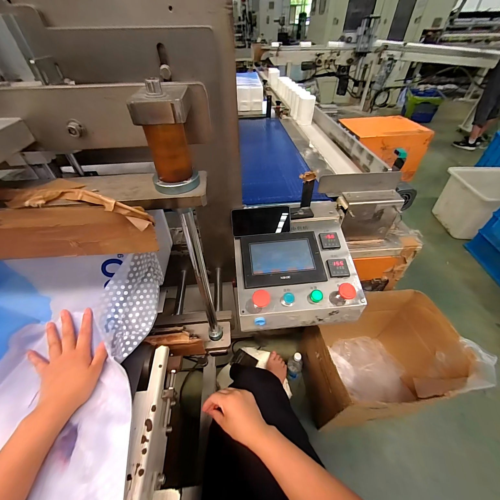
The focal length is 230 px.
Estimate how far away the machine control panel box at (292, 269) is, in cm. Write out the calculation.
Opposite edges: (236, 283), (361, 284)
Physical span ≈ 33.9 cm
Span in pixels = sqrt((361 - 236)^2 + (284 - 283)^2) = 125 px
Depth = focal length * physical span / span in pixels = 230 * 33.9 / 125 = 62.4 cm
